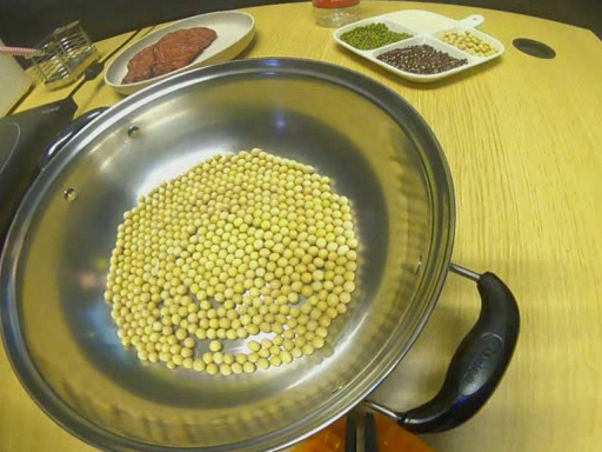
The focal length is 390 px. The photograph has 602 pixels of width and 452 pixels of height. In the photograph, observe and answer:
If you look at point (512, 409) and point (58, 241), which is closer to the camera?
point (512, 409)

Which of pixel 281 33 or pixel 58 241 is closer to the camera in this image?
pixel 58 241

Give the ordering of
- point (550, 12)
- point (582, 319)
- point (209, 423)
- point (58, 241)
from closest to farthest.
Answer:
point (209, 423) → point (582, 319) → point (58, 241) → point (550, 12)

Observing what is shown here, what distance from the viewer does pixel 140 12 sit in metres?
0.552

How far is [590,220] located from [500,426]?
18.1 cm

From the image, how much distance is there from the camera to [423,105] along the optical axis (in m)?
0.317

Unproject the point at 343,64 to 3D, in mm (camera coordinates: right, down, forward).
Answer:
(41, -202, 378)

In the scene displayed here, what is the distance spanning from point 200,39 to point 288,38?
120 millimetres

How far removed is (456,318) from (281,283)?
0.334 feet

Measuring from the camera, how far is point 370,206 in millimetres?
210

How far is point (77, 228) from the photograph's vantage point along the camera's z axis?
23.9 centimetres

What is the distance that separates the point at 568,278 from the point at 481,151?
13.4cm

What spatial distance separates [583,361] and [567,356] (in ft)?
0.042

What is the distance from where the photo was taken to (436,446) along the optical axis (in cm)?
15.6

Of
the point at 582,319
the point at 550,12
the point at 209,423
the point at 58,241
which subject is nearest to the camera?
the point at 209,423

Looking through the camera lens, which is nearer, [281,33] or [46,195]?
[46,195]

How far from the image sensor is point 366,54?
13.73 inches

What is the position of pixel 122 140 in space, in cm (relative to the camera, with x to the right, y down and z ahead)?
(-13.6, -7.5, 25.7)

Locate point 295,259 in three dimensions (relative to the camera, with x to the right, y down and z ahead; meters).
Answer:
(-0.003, 0.021, 0.214)

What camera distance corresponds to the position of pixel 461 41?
35.6cm

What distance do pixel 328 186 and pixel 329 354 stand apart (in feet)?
0.383

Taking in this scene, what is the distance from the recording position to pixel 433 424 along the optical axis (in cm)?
12.8

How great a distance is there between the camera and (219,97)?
0.256 m
